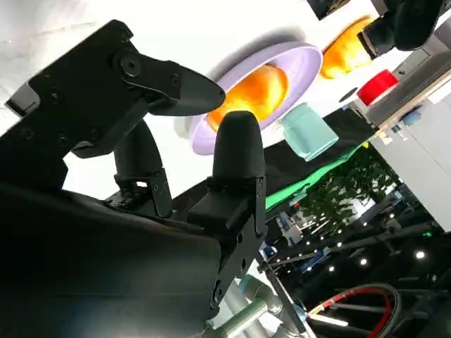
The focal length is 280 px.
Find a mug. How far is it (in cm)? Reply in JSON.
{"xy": [310, 134], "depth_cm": 52.0}
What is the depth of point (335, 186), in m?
4.263
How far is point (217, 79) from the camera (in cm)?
28.5
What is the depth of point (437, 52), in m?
1.733
